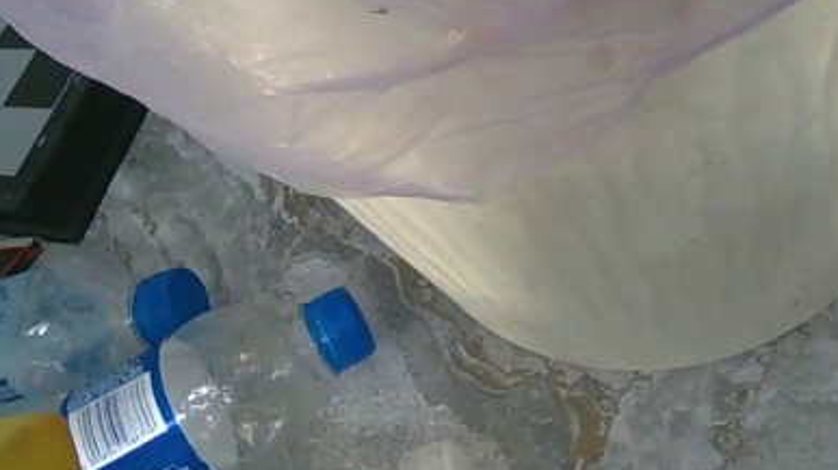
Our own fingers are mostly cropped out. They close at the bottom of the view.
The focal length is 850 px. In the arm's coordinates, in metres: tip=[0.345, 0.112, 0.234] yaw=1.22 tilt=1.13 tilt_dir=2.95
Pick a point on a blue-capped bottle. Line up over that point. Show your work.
Blue-capped bottle: at (224, 401)
Where the gripper would land: below the picture
Gap right in the picture ~ -0.164 m
Gap up in the picture ~ 0.086 m
Picture right, in the arm's axes = (cos(yaw), sin(yaw)) = (cos(1.22), sin(1.22)) = (0.344, 0.939)
Picture up, in the arm's axes = (-sin(yaw), cos(yaw)) = (-0.939, 0.344)
Move = gap right * picture right + gap up * picture up = -0.164 * (0.344, 0.939) + 0.086 * (-0.939, 0.344) = (-0.137, -0.124) m
New position = tip + move = (0.345, 0.112) + (-0.137, -0.124) = (0.208, -0.012) m
Distance to move = sqrt((-0.137)**2 + (-0.124)**2) = 0.185 m
Already lined up (within 0.02 m)? 0.185 >= 0.02, so no
